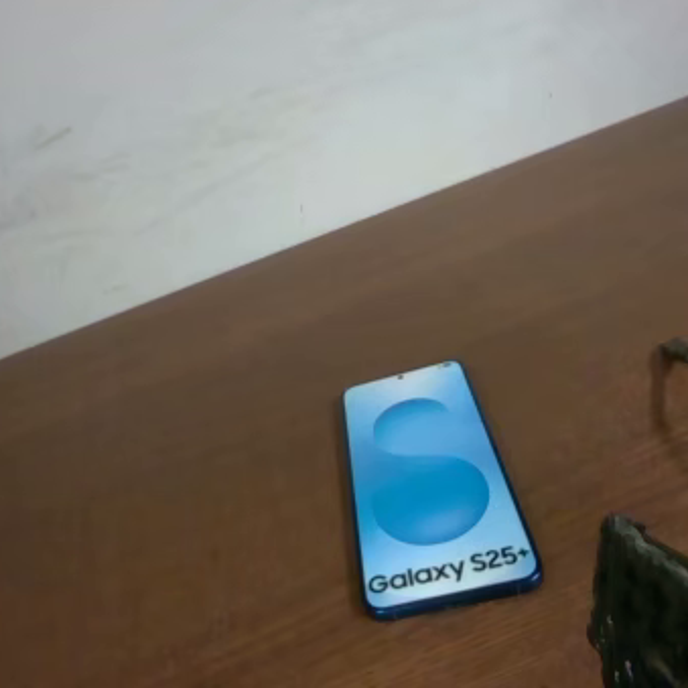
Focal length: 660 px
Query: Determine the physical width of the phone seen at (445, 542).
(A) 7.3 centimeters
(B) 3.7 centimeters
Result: A
